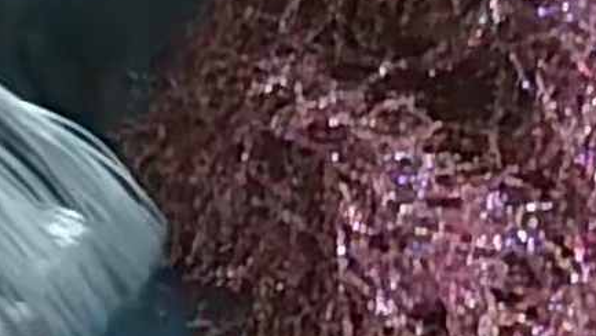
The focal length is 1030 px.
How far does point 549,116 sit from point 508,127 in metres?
0.035

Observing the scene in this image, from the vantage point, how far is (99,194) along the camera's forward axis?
48.2 cm

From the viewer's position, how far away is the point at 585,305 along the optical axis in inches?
29.88

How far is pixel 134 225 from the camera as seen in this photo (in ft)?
1.672

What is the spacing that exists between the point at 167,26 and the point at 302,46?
216 millimetres

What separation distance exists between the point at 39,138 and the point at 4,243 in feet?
0.156

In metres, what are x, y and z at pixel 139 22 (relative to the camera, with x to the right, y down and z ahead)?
(-0.154, -0.142, 1.008)

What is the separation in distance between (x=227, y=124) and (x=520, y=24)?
240 mm

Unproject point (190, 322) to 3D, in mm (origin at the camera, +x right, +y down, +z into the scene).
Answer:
(-83, 120, 825)

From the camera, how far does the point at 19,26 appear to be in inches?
39.70

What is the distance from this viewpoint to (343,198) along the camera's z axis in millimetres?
731

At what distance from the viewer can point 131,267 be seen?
523 millimetres

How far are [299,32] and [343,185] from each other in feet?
0.592

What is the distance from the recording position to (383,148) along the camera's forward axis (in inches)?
29.11

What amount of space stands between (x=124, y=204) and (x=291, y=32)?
15.76 inches

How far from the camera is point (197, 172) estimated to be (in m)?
0.818

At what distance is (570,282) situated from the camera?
753 millimetres

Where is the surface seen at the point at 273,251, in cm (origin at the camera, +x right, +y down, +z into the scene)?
(-1.8, 6.1, 77.5)
